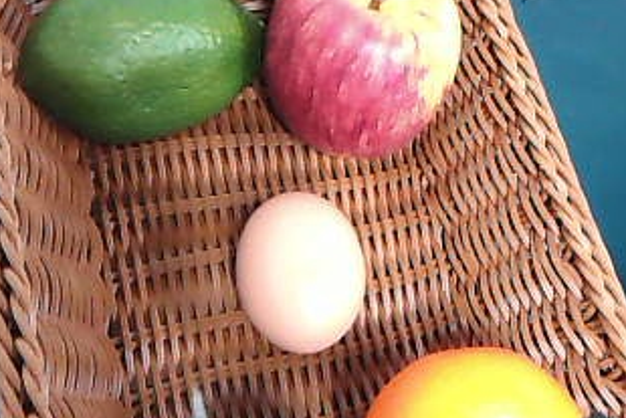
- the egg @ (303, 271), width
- 4 cm
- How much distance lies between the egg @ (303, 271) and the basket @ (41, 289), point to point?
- 8 cm
